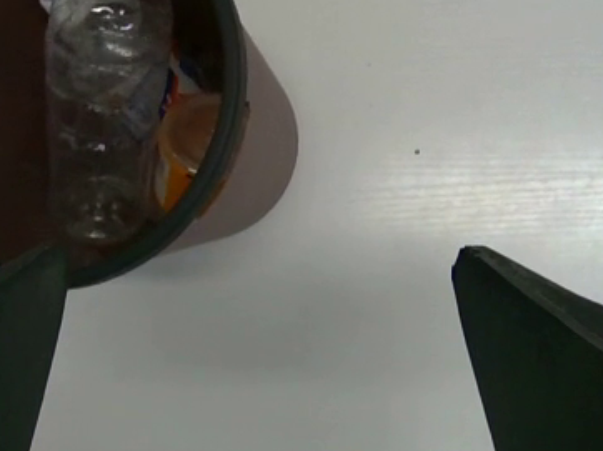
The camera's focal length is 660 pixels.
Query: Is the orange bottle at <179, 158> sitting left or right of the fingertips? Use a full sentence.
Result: Compared with the jaws, the orange bottle at <179, 158> is off to the left.
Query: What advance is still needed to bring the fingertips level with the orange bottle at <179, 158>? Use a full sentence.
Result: Only counting the approach direction, the orange bottle at <179, 158> is forward of the fingertip plane by 15.4 centimetres.
